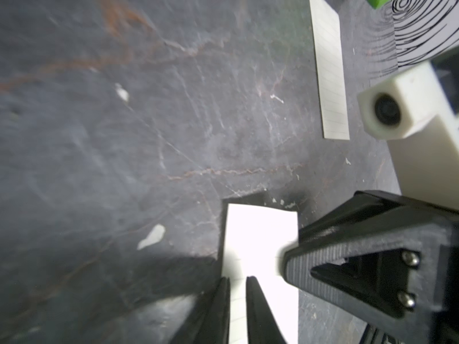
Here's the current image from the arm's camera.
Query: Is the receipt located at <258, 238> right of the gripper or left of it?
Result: For the receipt located at <258, 238>, it's right.
